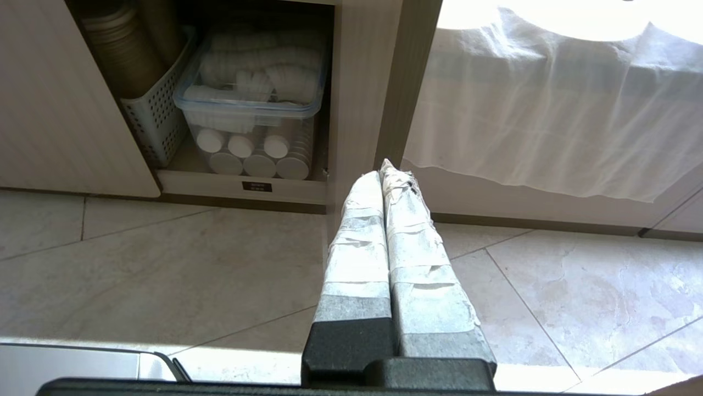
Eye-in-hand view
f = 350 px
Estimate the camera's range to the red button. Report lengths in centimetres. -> No red button in view
Of the two, point [598, 239] and point [167, 332], which one is farther back? -> Point [598, 239]
Determine whether the perforated white basket is located at a distance greater than 40 cm from the camera. -> Yes
Compare the depth of point [124, 78] and point [619, 262]. Which is farther? -> Point [619, 262]
